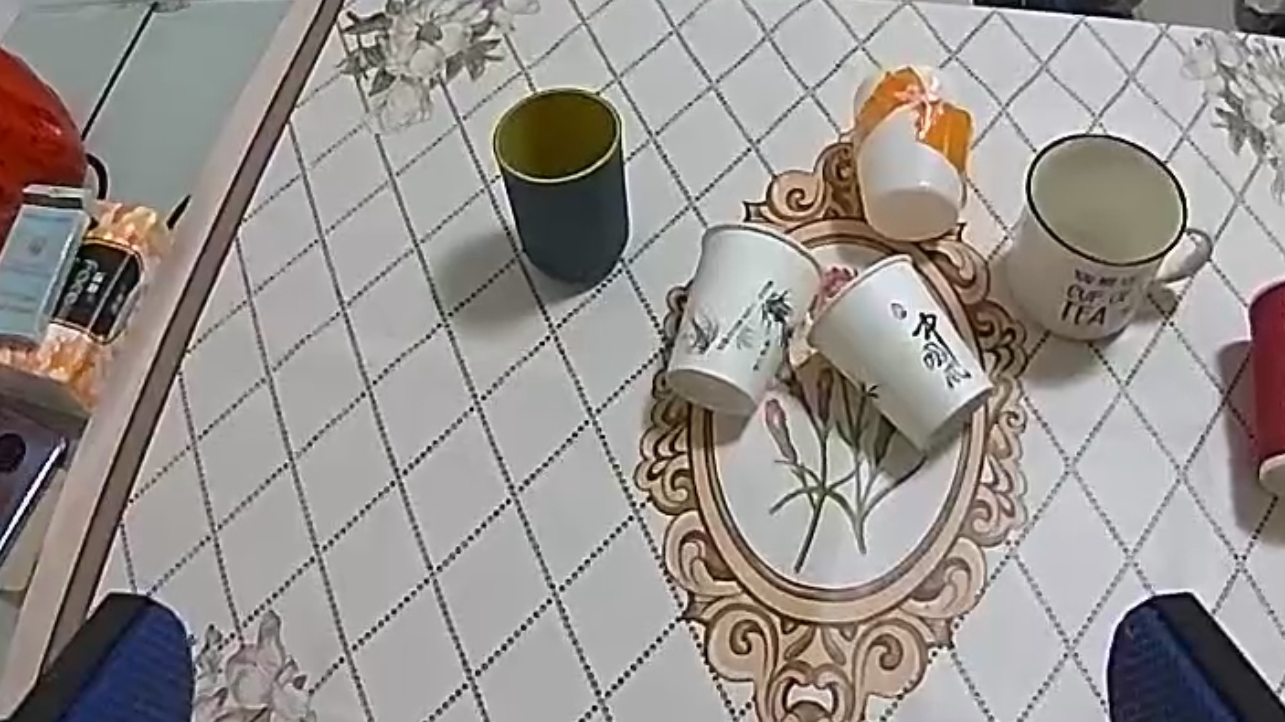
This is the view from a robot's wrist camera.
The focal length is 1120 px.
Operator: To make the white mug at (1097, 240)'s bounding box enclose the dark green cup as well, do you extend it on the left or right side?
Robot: left
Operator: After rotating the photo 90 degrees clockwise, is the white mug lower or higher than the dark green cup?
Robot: lower
